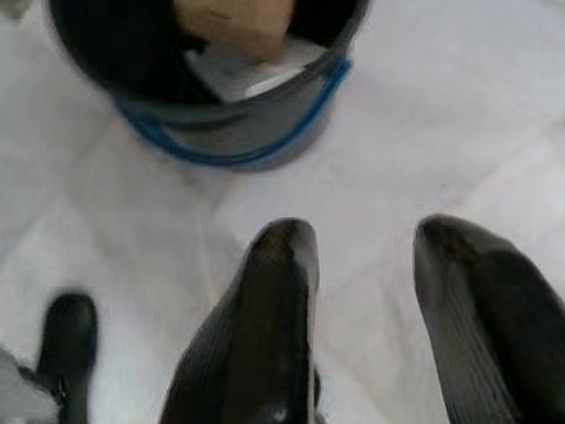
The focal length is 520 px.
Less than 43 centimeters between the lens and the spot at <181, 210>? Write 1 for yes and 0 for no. 0
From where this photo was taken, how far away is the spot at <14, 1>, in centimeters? 80.5 centimeters
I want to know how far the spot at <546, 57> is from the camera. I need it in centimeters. 68.8 centimeters
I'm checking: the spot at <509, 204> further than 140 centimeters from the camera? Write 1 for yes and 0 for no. 0
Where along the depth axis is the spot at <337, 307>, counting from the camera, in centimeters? 64.1 centimeters
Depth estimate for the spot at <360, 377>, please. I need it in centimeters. 62.2 centimeters
